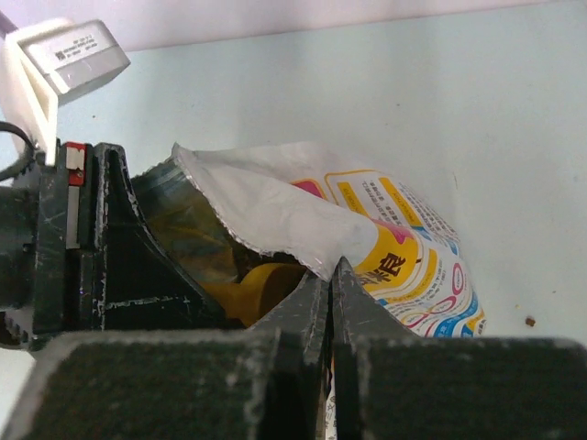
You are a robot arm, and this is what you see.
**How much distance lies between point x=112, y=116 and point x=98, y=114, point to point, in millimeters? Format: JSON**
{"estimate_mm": 27}

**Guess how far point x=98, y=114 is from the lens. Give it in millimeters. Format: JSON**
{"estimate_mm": 650}

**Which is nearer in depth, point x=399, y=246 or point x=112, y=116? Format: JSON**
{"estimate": "point x=399, y=246"}

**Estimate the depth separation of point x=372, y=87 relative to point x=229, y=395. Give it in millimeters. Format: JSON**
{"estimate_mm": 531}

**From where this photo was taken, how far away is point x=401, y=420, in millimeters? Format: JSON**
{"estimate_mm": 30}

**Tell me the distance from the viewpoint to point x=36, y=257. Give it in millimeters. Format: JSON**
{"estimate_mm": 169}

